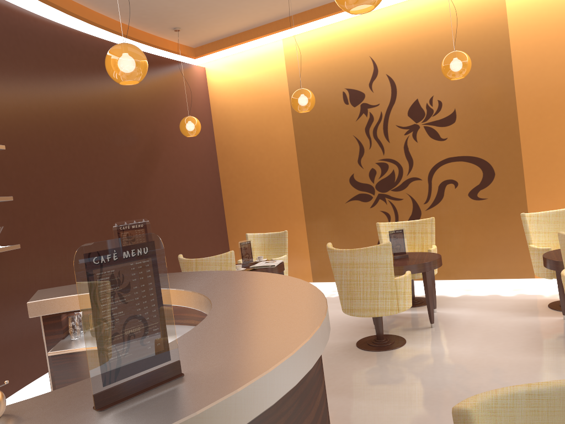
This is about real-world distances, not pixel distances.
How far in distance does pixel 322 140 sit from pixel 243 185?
161 cm

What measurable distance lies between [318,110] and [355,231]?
6.19ft

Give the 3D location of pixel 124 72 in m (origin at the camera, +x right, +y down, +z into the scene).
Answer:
(-1.11, -0.98, 3.44)

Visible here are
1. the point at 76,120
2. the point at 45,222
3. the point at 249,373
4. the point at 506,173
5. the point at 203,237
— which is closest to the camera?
the point at 249,373

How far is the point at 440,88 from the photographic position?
6.41 m

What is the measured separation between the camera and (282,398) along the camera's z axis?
4.87 feet

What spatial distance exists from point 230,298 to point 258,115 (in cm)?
581

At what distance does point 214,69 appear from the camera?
8.15m

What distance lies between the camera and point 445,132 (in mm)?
6436

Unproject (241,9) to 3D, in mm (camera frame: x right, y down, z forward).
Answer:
(-537, -2651, 6397)

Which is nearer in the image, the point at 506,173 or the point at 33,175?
the point at 33,175

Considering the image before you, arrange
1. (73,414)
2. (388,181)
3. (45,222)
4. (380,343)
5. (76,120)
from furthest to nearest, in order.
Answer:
1. (388,181)
2. (76,120)
3. (45,222)
4. (380,343)
5. (73,414)

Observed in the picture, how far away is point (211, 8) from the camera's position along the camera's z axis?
6.25 metres

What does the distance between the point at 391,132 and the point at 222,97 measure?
2963mm

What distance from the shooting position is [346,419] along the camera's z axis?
3.30 meters

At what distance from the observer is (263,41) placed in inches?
295

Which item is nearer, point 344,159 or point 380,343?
point 380,343

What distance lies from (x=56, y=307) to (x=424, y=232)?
451cm

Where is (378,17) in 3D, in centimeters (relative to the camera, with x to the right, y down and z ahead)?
(131, -266, 672)

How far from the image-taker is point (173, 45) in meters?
7.32

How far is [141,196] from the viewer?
21.8 feet

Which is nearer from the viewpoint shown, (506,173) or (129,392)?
(129,392)

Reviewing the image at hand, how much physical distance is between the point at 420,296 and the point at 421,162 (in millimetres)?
1800
